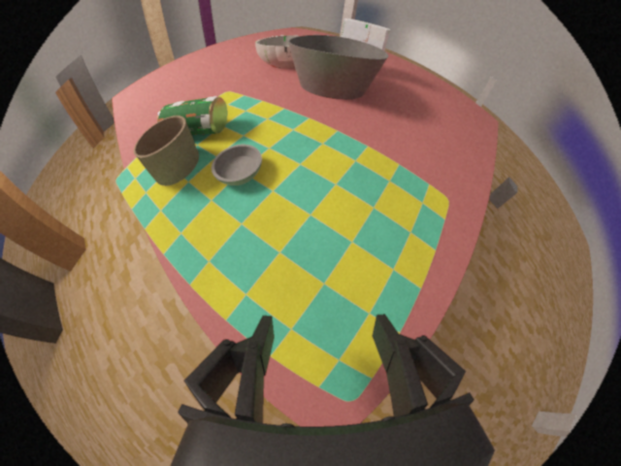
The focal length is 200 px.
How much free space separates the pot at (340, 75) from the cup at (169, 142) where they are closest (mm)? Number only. 244
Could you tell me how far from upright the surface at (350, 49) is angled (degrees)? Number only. 14
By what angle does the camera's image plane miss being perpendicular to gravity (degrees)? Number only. 25
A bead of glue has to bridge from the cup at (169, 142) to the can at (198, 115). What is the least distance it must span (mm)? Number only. 10
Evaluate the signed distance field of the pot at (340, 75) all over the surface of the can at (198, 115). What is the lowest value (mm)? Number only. 170
